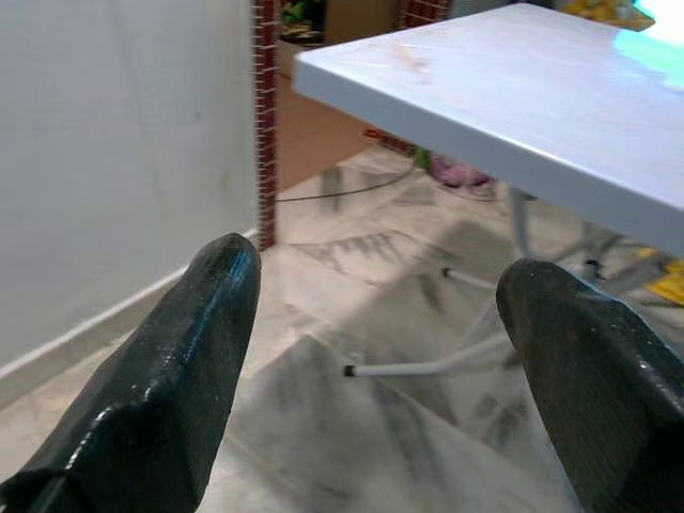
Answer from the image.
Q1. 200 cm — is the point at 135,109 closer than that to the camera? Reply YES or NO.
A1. YES

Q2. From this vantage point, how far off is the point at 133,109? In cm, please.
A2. 82.5

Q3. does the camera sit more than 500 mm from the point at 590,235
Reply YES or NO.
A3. YES

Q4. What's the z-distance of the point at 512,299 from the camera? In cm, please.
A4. 9.8

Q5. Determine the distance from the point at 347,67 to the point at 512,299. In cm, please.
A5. 44.3

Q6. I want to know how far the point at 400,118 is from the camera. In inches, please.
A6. 17.5

